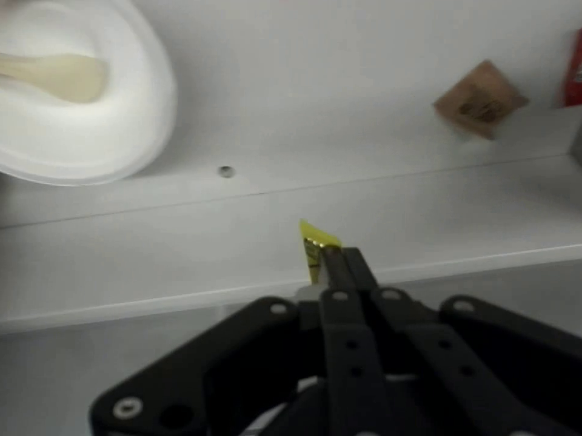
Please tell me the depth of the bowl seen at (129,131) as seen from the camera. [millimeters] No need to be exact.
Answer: 304
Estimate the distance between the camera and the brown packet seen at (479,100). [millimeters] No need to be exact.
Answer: 367
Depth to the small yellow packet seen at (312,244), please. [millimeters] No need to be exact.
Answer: 175
